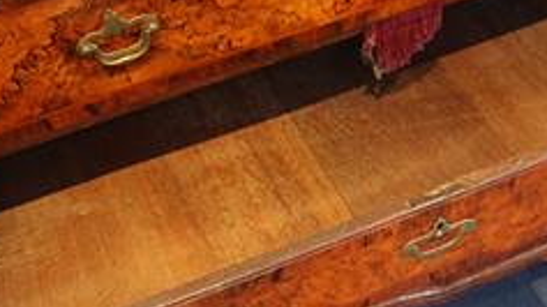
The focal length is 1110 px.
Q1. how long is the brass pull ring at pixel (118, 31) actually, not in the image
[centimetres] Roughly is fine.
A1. around 8 cm

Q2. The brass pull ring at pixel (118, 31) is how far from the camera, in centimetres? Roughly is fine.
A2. around 106 cm

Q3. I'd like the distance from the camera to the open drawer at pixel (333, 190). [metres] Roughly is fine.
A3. around 1.30 m

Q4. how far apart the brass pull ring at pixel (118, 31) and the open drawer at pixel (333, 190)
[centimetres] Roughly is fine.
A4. around 36 cm

